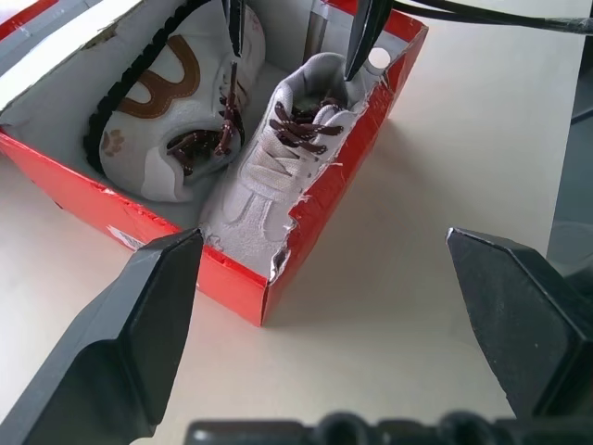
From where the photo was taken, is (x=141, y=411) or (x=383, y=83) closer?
(x=141, y=411)

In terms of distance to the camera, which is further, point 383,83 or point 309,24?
point 309,24

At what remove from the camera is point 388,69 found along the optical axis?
0.204 m

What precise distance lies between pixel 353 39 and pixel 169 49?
0.102 m

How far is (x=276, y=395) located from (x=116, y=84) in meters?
0.187

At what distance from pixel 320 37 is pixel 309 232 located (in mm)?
170

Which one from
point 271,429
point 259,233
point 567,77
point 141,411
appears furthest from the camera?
point 567,77

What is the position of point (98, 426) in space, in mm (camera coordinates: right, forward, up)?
(-33, 61, -35)

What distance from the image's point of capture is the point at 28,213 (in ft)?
0.732

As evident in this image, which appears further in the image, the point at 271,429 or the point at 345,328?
the point at 345,328

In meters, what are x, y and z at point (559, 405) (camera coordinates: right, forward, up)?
(0.047, 0.064, -0.033)

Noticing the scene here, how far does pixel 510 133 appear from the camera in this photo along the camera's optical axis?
308 millimetres

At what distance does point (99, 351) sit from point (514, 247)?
3.35 inches

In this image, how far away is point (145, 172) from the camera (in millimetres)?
190

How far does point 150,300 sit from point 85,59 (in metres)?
0.161

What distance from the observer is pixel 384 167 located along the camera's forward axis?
275 mm

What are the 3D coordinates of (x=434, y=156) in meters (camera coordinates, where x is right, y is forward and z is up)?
(0.108, 0.286, 0.053)

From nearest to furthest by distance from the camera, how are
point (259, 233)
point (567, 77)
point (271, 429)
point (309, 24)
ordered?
point (271, 429), point (259, 233), point (309, 24), point (567, 77)

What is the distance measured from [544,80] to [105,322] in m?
0.425

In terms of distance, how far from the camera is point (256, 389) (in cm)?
19.2

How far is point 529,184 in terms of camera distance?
28.4 cm

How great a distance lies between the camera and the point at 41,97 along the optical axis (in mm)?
162

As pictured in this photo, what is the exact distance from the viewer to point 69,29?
18.6 cm
